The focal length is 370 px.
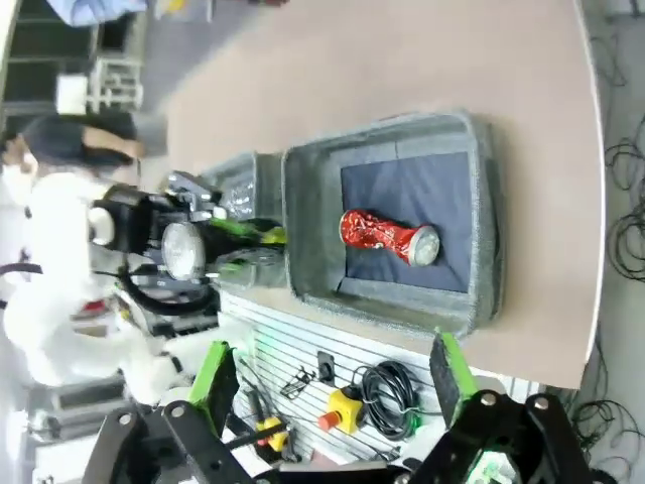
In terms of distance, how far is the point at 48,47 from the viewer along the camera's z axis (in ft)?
12.429

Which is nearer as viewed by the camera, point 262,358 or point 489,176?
point 489,176

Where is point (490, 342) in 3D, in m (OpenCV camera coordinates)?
(0.194, 0.108, 0.386)

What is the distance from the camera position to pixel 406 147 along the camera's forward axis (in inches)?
17.08

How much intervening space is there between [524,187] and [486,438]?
32.9 cm

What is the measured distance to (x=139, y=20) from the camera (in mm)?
4132

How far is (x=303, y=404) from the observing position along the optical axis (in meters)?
0.911

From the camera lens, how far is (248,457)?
1016 mm

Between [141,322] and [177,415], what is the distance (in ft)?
8.381

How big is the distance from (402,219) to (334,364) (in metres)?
0.471

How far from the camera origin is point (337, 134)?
0.416 m

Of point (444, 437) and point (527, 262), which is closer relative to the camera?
point (444, 437)

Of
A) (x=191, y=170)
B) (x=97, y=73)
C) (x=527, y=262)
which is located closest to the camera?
(x=527, y=262)

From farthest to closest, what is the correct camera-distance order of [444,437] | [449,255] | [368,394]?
[368,394]
[449,255]
[444,437]

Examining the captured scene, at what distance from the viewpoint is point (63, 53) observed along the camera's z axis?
397.9 cm

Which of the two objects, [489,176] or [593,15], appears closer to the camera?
[489,176]

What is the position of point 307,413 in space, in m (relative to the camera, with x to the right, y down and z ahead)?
(-0.040, 0.427, 0.883)

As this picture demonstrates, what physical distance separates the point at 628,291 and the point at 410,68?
98.4 centimetres

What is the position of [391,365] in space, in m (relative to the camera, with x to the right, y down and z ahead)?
(0.130, 0.221, 0.664)

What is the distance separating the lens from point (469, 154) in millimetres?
375

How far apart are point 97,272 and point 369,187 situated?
0.363 metres

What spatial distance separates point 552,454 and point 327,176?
1.635ft

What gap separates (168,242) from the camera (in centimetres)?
32.7
